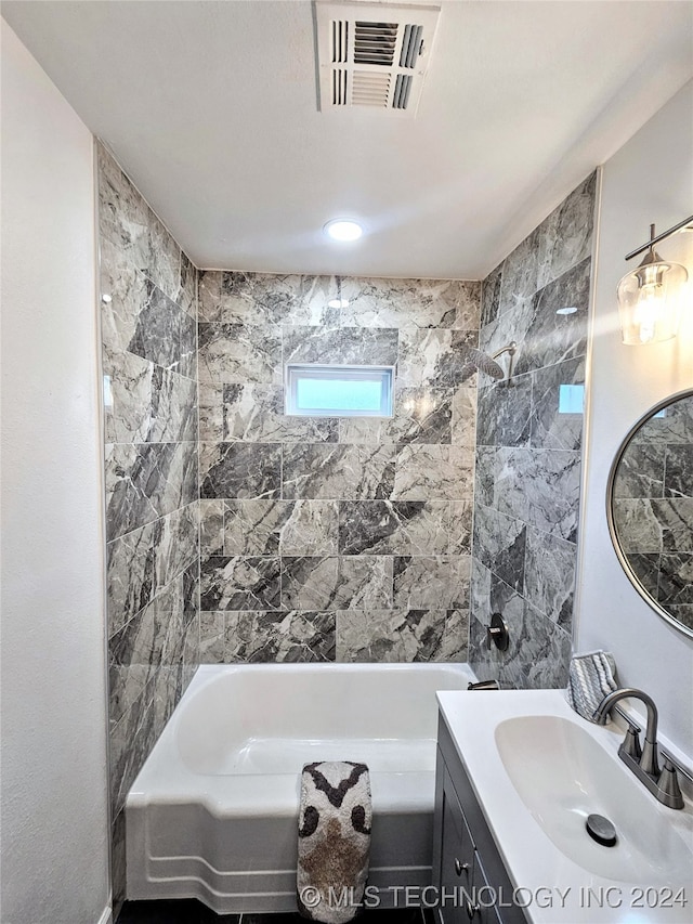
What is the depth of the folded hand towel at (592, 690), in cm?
120.1
